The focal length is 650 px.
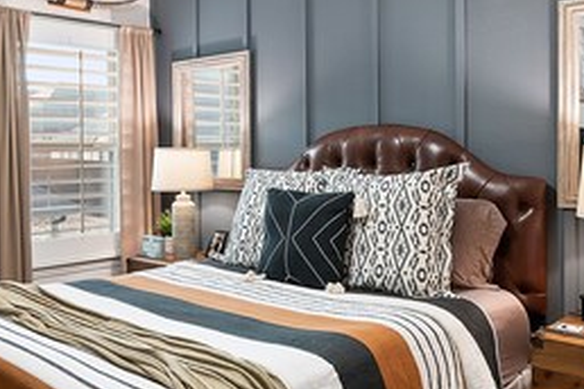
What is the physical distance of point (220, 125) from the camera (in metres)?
4.53

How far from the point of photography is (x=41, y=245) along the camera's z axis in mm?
4315

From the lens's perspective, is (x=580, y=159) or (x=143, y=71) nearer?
(x=580, y=159)

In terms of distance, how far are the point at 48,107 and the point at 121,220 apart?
1008mm

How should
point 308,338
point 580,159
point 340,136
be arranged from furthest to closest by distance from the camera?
point 340,136 → point 580,159 → point 308,338

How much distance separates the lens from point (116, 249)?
477 centimetres

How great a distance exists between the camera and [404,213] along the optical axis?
9.90 ft

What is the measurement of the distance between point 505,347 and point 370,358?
96cm

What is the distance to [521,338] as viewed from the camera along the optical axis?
3044mm

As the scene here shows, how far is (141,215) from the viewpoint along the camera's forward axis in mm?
4805

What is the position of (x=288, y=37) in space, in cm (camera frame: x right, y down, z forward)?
(-4, -102, 415)

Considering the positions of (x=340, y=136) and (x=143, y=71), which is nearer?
(x=340, y=136)

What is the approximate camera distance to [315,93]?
13.3ft

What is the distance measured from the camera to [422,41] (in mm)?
3615

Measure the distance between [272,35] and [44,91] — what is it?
1.61 metres

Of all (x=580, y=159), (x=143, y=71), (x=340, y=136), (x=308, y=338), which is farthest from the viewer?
(x=143, y=71)

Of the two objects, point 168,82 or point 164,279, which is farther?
point 168,82

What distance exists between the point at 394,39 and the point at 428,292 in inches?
58.7

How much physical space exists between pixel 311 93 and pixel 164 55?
1428 mm

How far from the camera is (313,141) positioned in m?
4.08

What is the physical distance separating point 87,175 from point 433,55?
2.50m

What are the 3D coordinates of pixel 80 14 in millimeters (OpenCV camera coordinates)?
(-1537, -1306, 4427)

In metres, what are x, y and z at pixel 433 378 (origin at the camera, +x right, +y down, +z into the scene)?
(0.46, 0.62, 2.44)
